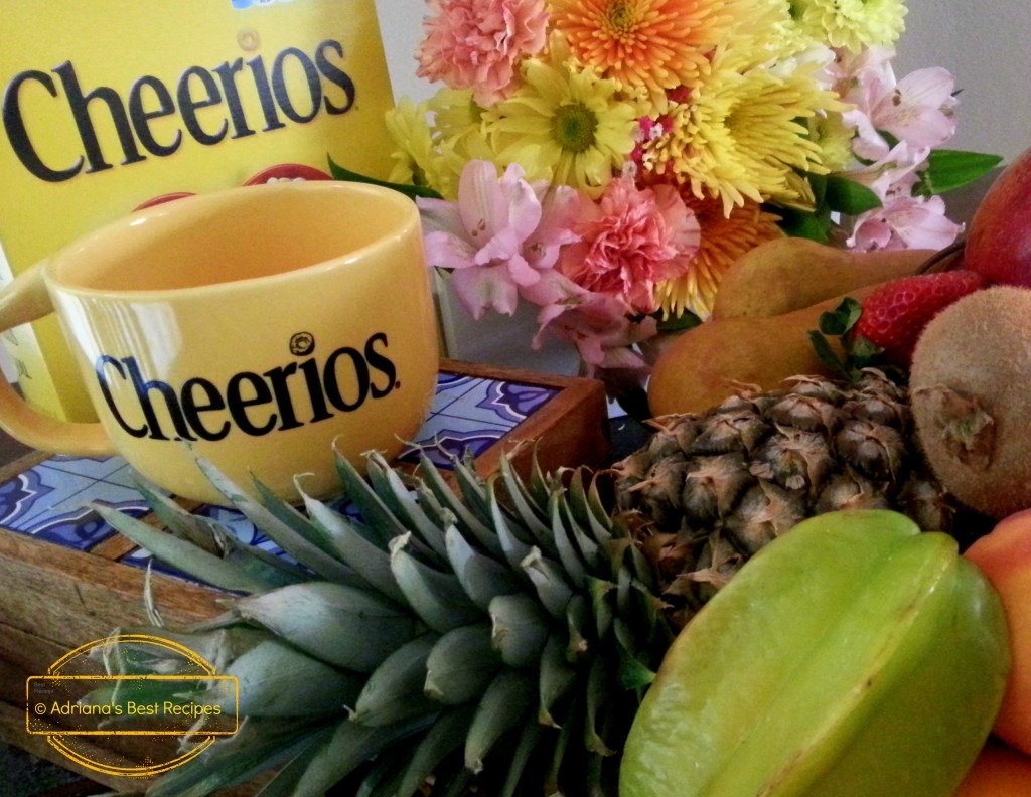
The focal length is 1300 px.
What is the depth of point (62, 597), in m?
0.42
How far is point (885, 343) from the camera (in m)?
0.43
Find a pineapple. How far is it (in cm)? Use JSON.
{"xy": [773, 477], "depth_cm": 39.5}
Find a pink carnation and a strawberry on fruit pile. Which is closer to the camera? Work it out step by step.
Pink carnation: pixel (631, 244), depth ~ 49.1 cm
Strawberry on fruit pile: pixel (909, 309), depth ~ 42.1 cm
Compare the depths: 42.1 < 49.1
Answer: strawberry on fruit pile
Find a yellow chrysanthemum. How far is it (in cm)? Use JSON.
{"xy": [741, 132], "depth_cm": 51.1}
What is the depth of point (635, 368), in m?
0.54
